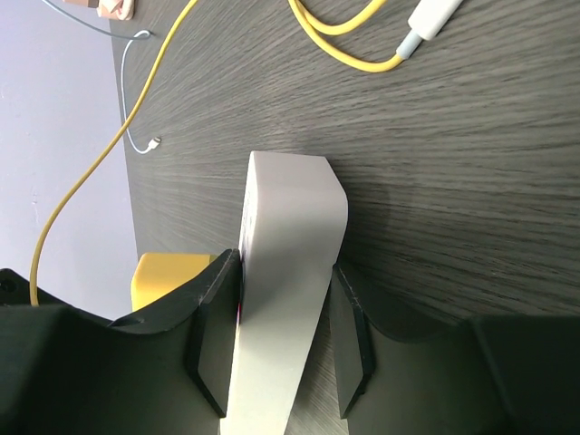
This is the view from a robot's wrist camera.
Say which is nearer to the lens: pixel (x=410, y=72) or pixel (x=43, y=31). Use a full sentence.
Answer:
For pixel (x=410, y=72) versus pixel (x=43, y=31), closer to the camera is pixel (x=410, y=72).
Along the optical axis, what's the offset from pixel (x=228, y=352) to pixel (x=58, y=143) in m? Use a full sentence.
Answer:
How much farther pixel (x=58, y=143) is than pixel (x=228, y=352) from the camera: 0.587 m.
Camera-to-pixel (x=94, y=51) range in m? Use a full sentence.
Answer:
The estimated depth of pixel (x=94, y=51) from the camera is 0.701 m.
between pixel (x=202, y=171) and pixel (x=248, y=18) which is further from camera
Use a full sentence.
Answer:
Ranking pixel (x=202, y=171) and pixel (x=248, y=18) by depth, the farther comes out as pixel (x=202, y=171).
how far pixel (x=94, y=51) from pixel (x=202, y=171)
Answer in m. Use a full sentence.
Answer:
A straight line from pixel (x=94, y=51) to pixel (x=202, y=171) would be 0.590 m long.
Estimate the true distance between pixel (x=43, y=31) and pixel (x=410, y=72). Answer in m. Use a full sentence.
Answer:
The actual distance between pixel (x=43, y=31) and pixel (x=410, y=72) is close to 0.800 m.
